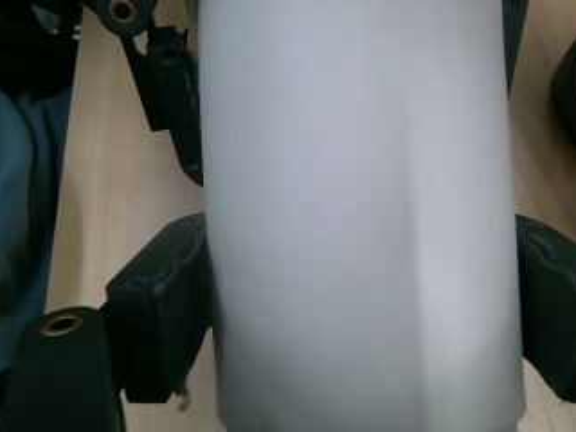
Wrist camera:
**The cup at (357, 207) — depth?
[A] 0.04 metres
[B] 0.06 metres**
B

**what depth is the point at (573, 319) at
[A] 0.03 metres
[B] 0.06 metres
[C] 0.13 metres
[D] 0.27 metres**
B

**How far off is the point at (287, 197) from whoever took this picture?
[A] 0.04 metres
[B] 0.01 metres
[C] 0.02 metres
[D] 0.07 metres**
D

**Tell me if the point at (272, 281) is nearer to the camera than 0.045 metres.
[A] No
[B] Yes**
A

**Does the point at (288, 393) fall at a range of less than 0.1 metres from the camera?
[A] Yes
[B] No**
A

